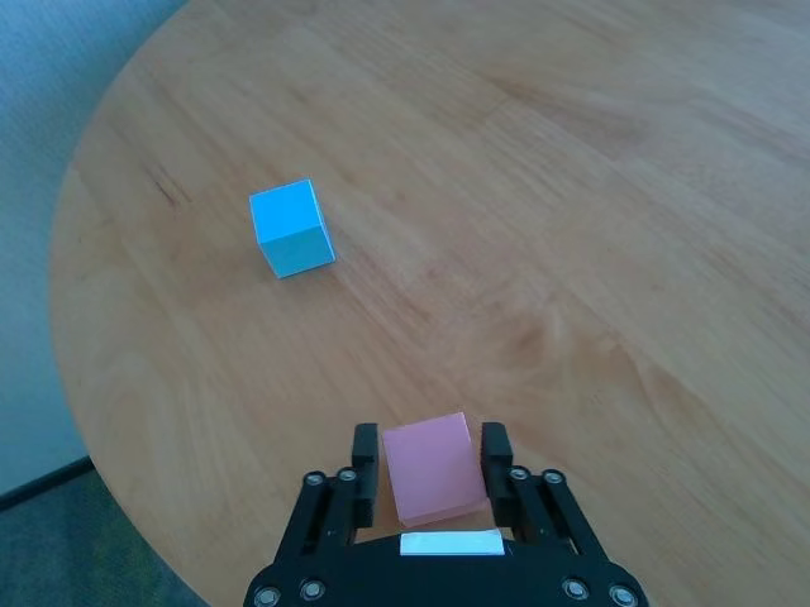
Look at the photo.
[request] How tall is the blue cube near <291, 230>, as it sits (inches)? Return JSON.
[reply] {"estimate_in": 1.2}
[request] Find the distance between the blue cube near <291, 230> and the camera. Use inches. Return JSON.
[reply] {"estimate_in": 8.8}
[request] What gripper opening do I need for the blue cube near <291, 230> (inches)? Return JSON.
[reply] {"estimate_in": 1.2}
